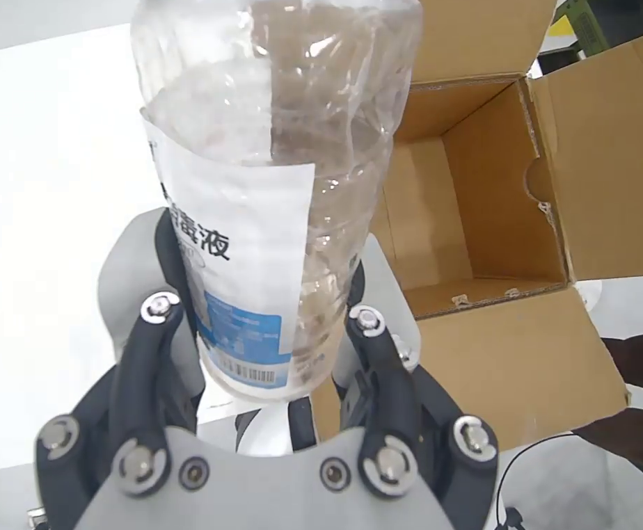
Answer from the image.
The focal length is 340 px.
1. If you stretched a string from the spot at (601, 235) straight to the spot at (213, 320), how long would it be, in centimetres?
42.0
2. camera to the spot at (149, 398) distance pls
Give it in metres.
0.068
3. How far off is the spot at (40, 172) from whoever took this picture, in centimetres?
39.3
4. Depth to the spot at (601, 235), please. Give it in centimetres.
36.9
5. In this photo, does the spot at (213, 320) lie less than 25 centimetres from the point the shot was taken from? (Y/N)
Y.
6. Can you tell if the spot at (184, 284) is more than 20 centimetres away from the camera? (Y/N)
N.
